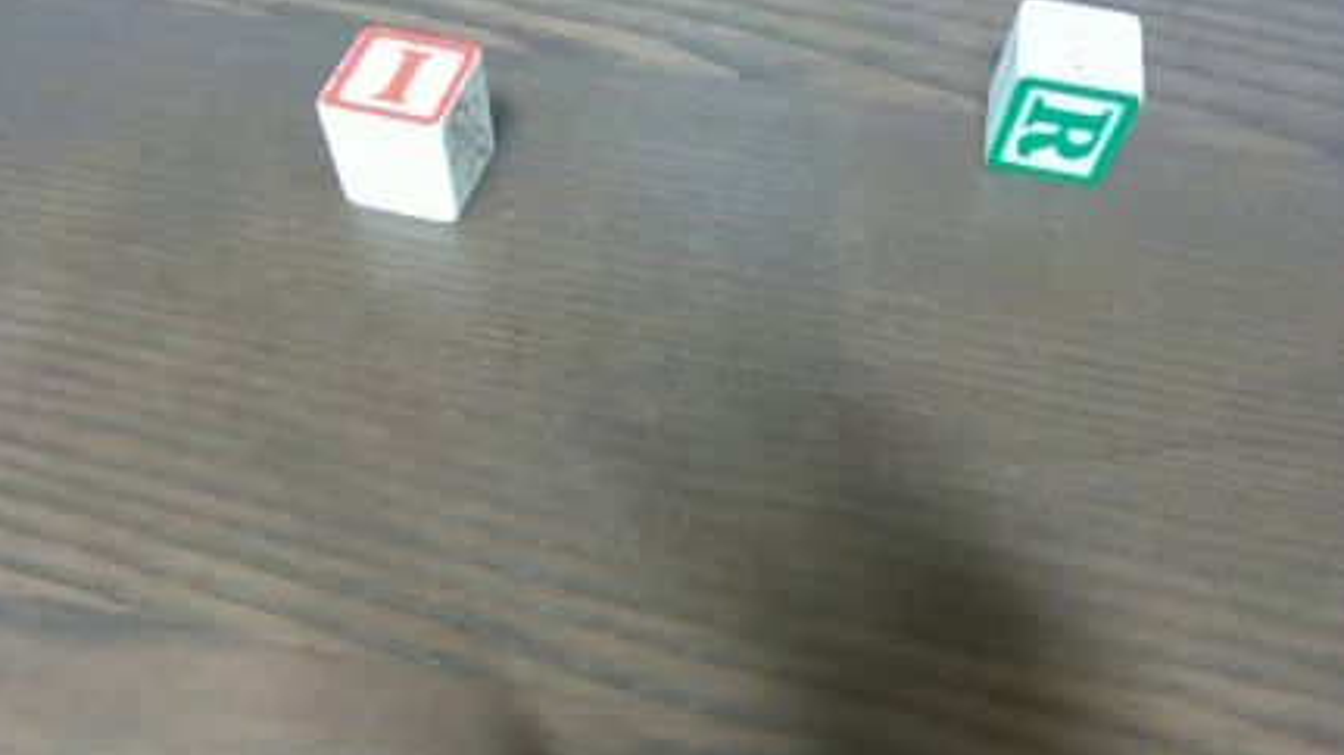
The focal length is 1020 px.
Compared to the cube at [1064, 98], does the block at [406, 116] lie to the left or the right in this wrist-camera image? Left.
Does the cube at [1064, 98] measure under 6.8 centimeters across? Yep.
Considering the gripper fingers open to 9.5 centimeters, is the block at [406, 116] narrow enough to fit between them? Yep.
